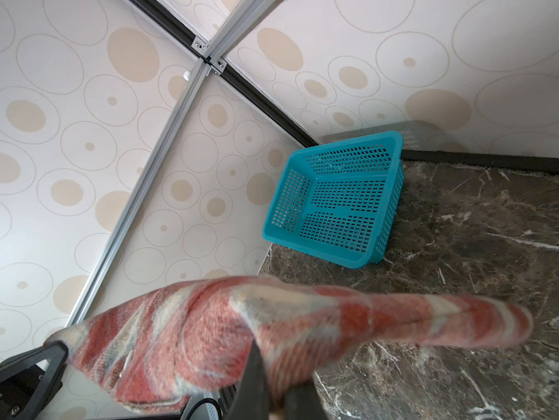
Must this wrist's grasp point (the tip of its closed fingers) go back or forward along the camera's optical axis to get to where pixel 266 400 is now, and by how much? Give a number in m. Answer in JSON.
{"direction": "back", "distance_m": 0.031}

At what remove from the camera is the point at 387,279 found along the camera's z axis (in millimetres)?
464

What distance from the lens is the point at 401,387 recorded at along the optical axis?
0.385m

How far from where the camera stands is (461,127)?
16.37 inches

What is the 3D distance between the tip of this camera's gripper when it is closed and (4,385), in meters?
0.344

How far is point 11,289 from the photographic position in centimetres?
52.2

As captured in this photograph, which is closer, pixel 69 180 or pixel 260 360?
pixel 260 360

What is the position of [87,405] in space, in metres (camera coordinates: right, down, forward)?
(-0.533, 0.508, 0.649)

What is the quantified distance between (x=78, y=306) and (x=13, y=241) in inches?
7.61

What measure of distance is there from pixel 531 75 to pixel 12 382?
2.216 feet

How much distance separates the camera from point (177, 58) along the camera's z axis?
58.4 cm

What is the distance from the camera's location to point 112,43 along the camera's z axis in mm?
516

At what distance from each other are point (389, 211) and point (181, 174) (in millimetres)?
533

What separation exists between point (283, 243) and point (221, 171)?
0.960 ft

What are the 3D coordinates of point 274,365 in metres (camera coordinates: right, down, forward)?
(-0.001, 0.046, 0.074)

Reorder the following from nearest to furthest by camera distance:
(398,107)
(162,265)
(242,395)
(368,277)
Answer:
1. (242,395)
2. (398,107)
3. (368,277)
4. (162,265)

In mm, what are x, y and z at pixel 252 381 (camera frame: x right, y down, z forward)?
(-8, 45, 67)

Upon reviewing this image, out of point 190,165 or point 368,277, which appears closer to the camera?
point 368,277

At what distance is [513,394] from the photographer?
0.297 meters

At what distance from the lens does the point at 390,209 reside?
464 millimetres

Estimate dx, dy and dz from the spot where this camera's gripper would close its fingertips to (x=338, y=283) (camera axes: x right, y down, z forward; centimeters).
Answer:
(13.8, 10.9, 45.2)

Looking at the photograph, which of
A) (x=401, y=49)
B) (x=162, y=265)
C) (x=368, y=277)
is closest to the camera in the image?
(x=401, y=49)

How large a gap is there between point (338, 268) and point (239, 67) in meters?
0.540

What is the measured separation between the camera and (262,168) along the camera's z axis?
0.779m

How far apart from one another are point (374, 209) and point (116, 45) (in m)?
0.677

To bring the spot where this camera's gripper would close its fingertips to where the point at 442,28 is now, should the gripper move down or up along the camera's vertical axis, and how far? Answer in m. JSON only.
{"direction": "up", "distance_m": 0.256}

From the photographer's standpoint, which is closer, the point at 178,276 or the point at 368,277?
the point at 368,277
